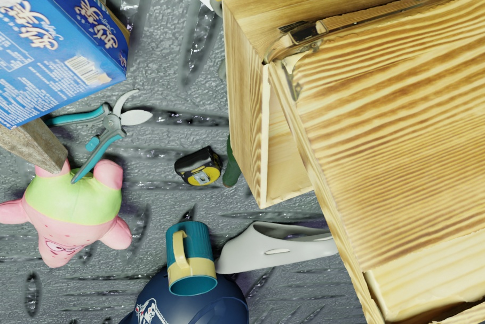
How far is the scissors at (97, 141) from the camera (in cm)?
60.4
